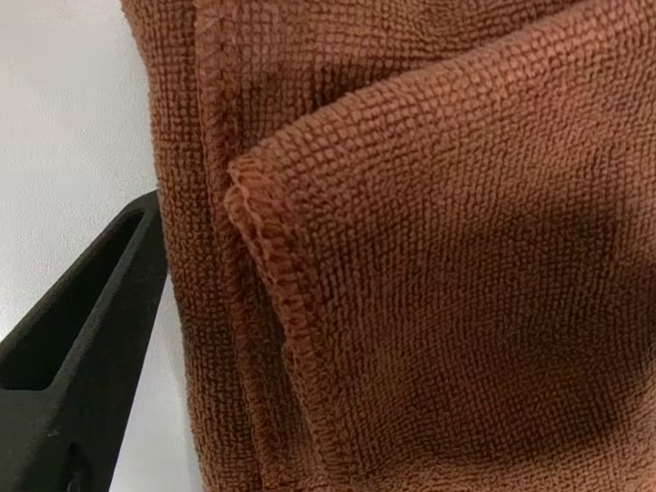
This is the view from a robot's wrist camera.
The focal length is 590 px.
* **depth at the surface at (x=90, y=346):** 82 mm
* **the surface at (x=48, y=30) distance to camera:** 115 mm
* **the surface at (x=64, y=35) depth from viewpoint:** 116 mm
* **camera depth of the surface at (x=71, y=214):** 133 mm
* **the surface at (x=94, y=464) depth value:** 82 mm
* **the surface at (x=26, y=218) to the surface at (x=48, y=30) straight line:** 42 mm
